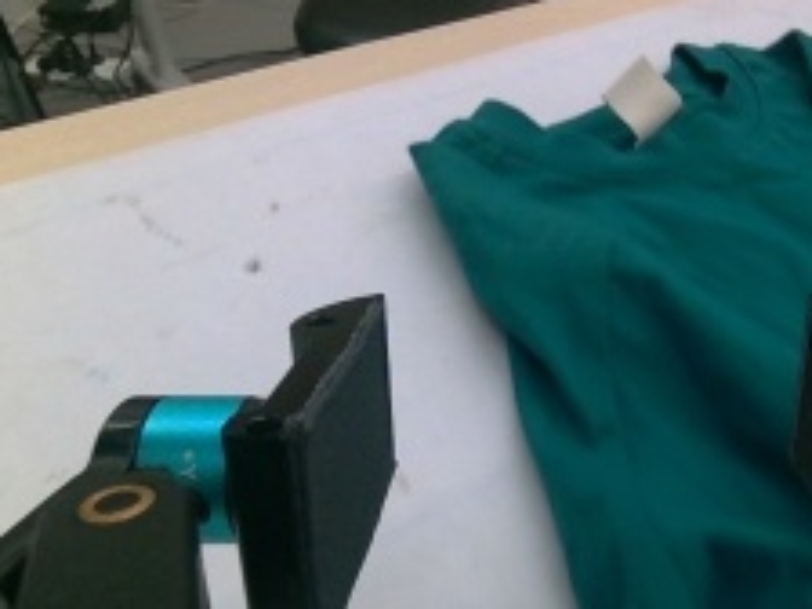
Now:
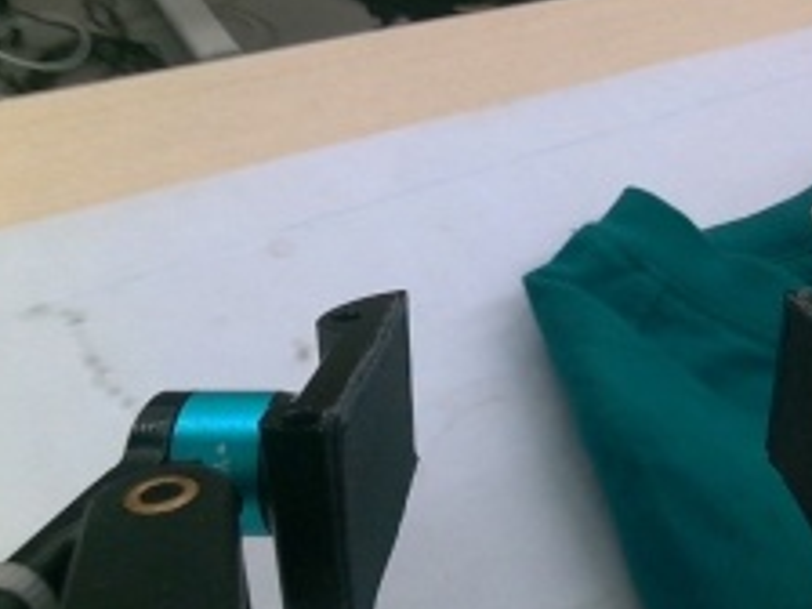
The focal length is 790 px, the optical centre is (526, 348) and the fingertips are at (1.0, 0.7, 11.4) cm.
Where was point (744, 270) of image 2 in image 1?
[563, 137]
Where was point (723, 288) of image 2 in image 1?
[547, 149]
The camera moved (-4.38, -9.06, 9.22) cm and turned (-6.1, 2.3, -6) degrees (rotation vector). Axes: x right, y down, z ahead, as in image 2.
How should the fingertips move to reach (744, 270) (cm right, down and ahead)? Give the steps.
Match in image 1: (563, 137)
Lens distortion: small
With the camera's turn undone = (563, 137) rotated by (6.1, -2.3, 6) degrees = (559, 48)
Parallax in y = 48 - 270 = -222 px
Pixels from centre = 48 - 348 = -300 px
Depth = (focal length * move down - pixels from centre * move ahead) / parallax = (790 * (-9.06) - (-300) * 9.22) / (-222) = (-7157.4 - (-2766)) / (-222) = -4391.4 / (-222) = 19.8 cm
Right of the camera = (x - centre x) * depth / focal length = (744 - 526) * 19.8 / 790 = 5.5 cm
Down from the camera = (y - centre y) * depth / focal length = (270 - 348) * 19.8 / 790 = -2.0 cm
Offset = (right, down, depth) - fingertips = (5.5, -2.0, 19.8) - (1.0, 0.7, 11.4) = (4.5, -2.7, 8.4) cm
Between the fingers? no
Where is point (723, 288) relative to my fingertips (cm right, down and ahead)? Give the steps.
Match in image 1: (547, 149)
Lens distortion: small
With the camera's turn undone = (547, 149) rotated by (6.1, -2.3, 6) degrees = (541, 59)
Parallax in y = 59 - 288 = -229 px
Pixels from centre = 59 - 348 = -289 px
Depth = (focal length * move down - pixels from centre * move ahead) / parallax = (790 * (-9.06) - (-289) * 9.22) / (-229) = (-7157.4 - (-2664.58)) / (-229) = -4492.82 / (-229) = 19.6 cm
Right of the camera = (x - centre x) * depth / focal length = (723 - 526) * 19.6 / 790 = 4.9 cm
Down from the camera = (y - centre y) * depth / focal length = (288 - 348) * 19.6 / 790 = -1.5 cm
Offset = (right, down, depth) - fingertips = (4.9, -1.5, 19.6) - (1.0, 0.7, 11.4) = (3.9, -2.2, 8.2) cm
Between the fingers? no
